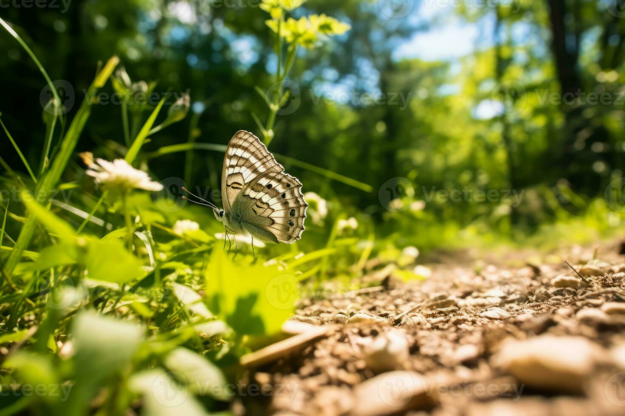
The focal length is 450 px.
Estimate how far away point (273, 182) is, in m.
0.185
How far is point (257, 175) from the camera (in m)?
0.187
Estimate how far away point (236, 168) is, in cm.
18.5
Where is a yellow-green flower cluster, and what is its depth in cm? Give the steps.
Pixel: (308, 29)
Edge pixels: (271, 29), (350, 26)
Apparent size = sqrt((350 - 271)^2 + (29 - 26)^2) = 79 px
Physical size: about 3.1 cm
Distance = focal length * physical size / apparent size = 450 * 3.1 / 79 = 17.7 cm
